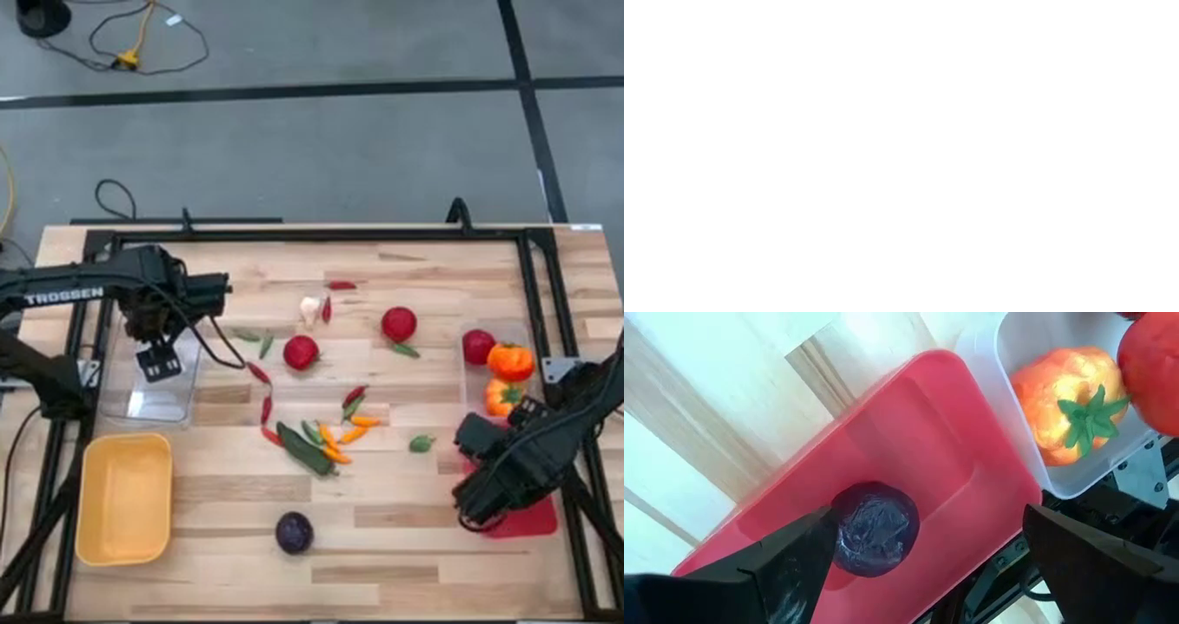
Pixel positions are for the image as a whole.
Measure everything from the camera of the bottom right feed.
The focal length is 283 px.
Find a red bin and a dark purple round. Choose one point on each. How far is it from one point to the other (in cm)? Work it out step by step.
Red bin: pixel (910, 425), depth ≈ 20.7 cm
Dark purple round: pixel (877, 529), depth ≈ 16.7 cm
Offset across the image ≈ 7.1 cm
Depth offset = 20.7 − 16.7 = 4.0 cm
Straight-line distance = √(offset across the image² + depth offset²) = √(7.1² + 4.0²) = 8.1 cm
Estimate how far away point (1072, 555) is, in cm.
7.9
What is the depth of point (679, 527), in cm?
18.8
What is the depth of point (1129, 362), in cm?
16.1
